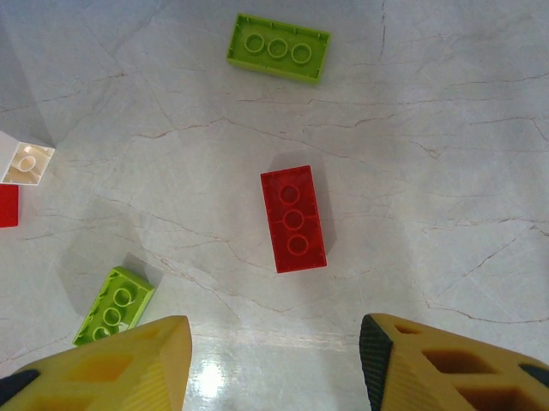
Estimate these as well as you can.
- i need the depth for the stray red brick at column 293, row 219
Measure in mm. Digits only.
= 213
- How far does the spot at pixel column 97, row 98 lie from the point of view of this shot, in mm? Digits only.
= 246
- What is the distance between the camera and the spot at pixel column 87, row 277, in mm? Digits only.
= 250
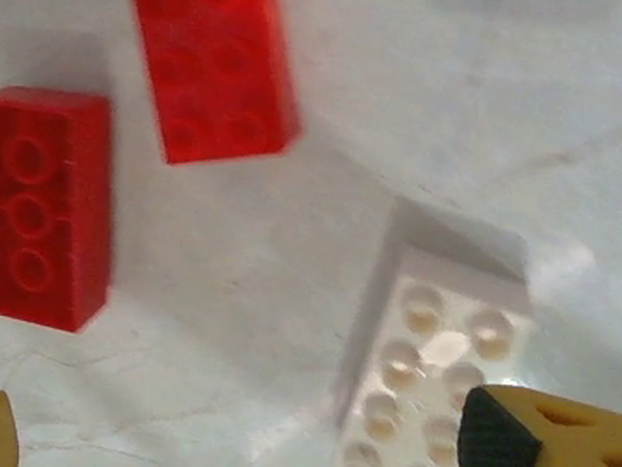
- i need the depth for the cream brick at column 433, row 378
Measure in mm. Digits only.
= 170
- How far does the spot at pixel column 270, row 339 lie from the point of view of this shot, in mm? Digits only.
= 199
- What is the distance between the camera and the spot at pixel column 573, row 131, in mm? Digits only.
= 163
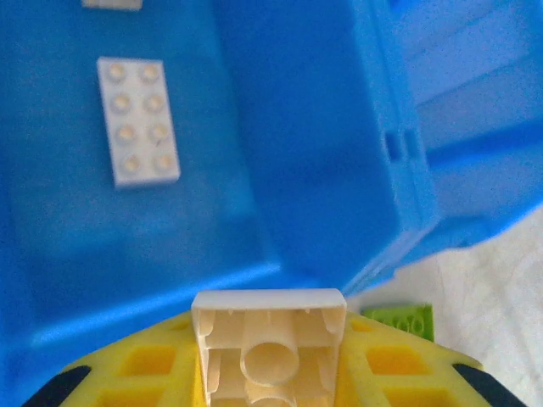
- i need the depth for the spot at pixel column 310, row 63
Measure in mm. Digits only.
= 150
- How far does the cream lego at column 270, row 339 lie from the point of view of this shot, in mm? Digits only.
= 70
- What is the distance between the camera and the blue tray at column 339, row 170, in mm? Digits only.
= 145
